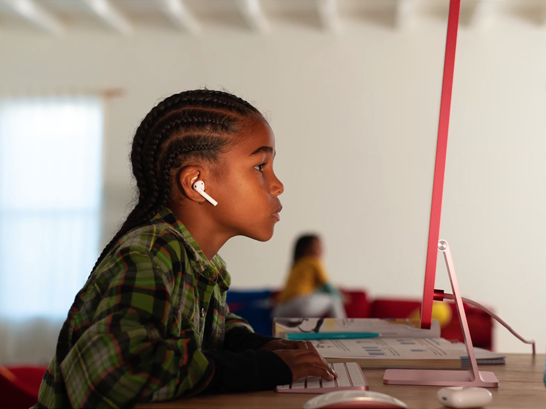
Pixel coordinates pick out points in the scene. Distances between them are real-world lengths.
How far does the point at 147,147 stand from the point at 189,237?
20 centimetres

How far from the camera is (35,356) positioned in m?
5.17

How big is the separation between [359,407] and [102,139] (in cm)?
500

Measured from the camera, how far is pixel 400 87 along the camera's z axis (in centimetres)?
518

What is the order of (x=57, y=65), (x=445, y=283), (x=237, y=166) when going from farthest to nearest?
(x=57, y=65) → (x=445, y=283) → (x=237, y=166)

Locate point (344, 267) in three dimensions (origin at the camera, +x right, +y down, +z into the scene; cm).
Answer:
(59, 52, 515)

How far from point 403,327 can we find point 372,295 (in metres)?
3.91

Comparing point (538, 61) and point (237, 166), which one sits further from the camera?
point (538, 61)

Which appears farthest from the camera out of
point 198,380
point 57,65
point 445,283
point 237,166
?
point 57,65

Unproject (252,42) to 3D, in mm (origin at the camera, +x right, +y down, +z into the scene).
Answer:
(-176, -1395, 5357)

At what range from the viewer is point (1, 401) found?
1.58 meters

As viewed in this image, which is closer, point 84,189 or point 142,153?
point 142,153

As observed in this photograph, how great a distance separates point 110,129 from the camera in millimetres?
5455

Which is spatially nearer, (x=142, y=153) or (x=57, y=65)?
(x=142, y=153)

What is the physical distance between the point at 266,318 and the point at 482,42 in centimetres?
289

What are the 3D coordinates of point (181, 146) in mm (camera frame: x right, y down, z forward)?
(-158, -101, 1083)

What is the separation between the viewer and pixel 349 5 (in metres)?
5.12

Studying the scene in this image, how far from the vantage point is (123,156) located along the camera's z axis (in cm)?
541

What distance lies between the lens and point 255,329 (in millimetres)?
4232

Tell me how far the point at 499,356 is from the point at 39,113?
16.6 ft

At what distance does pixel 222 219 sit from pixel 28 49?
5.12 m

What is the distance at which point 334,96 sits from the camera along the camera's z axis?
17.2 feet

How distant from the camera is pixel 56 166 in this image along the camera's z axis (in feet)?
17.5
